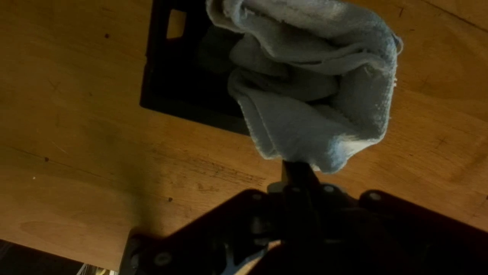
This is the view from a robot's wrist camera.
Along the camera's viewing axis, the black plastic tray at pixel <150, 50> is 16 cm out.
